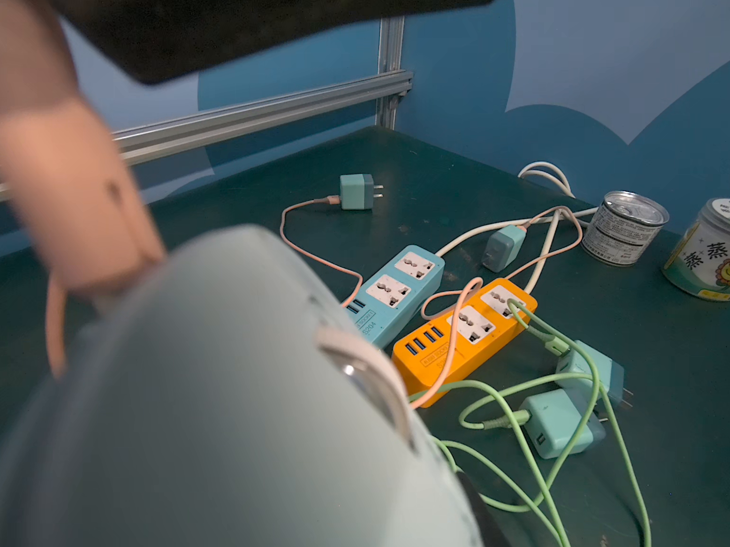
What distance separates the spot at (493, 447) from the spot at (321, 257)?
a. 128 millimetres
b. 491 millimetres
c. 251 millimetres
d. 960 millimetres
c
What's the camera's distance to the spot at (493, 447)?
a. 386 millimetres
b. 227 millimetres
b
Quick one: depth of the spot at (380, 88)?
a. 399 millimetres
b. 631 millimetres
b
